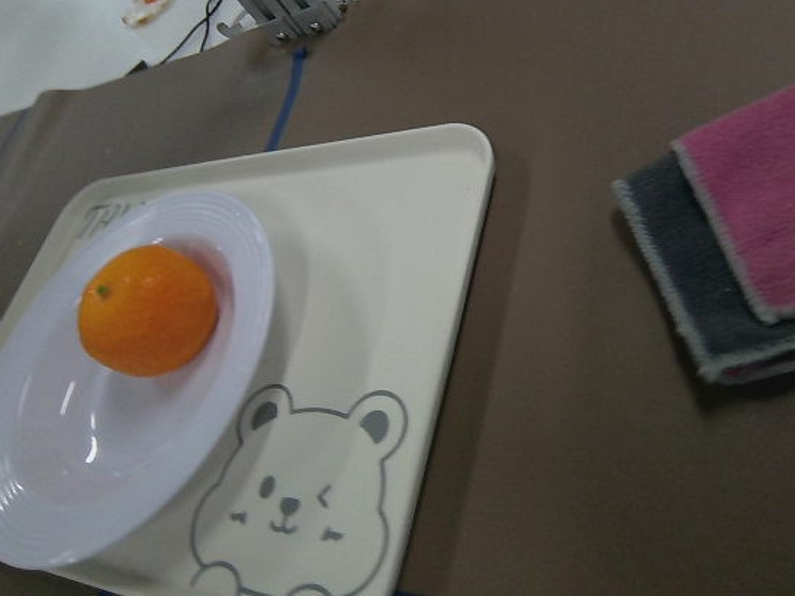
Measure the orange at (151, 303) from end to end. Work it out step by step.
Real span: about 7.4 cm
Endpoints: (127, 374), (170, 248)
Apparent span = sqrt((170 - 127)^2 + (374 - 248)^2) = 133 px
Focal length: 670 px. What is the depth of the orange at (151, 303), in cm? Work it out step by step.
Depth = focal length * real span / apparent span = 670 * 7.4 / 133 = 37.3 cm
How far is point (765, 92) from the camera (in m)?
0.311
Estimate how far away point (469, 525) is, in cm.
27.8
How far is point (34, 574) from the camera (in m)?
0.377
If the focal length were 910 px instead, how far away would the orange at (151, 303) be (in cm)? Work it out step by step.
Depth = focal length * real span / apparent span = 910 * 7.4 / 133 = 50.6 cm
